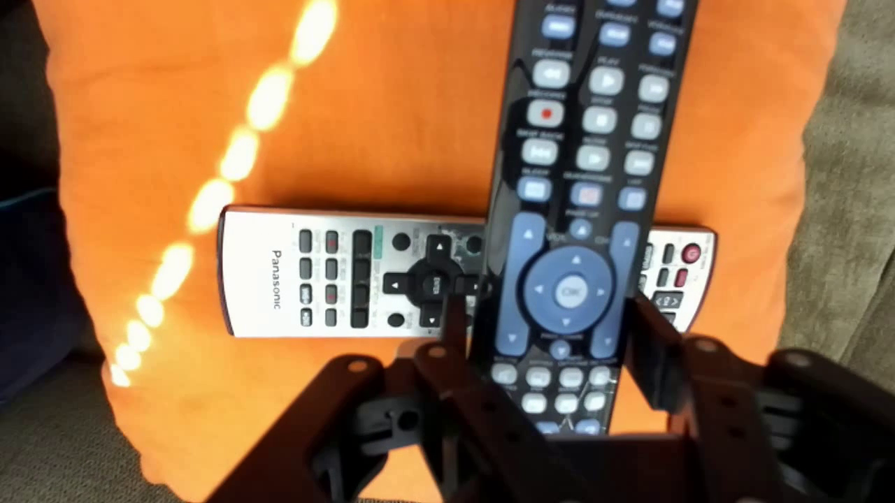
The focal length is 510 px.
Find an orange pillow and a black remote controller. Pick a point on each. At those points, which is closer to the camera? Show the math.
Orange pillow: at (377, 144), depth ≈ 19.0 cm
Black remote controller: at (598, 51), depth ≈ 13.0 cm
Comparison: 13.0 < 19.0
Answer: black remote controller
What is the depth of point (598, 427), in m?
0.160
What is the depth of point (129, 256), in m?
0.209
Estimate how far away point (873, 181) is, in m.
0.423
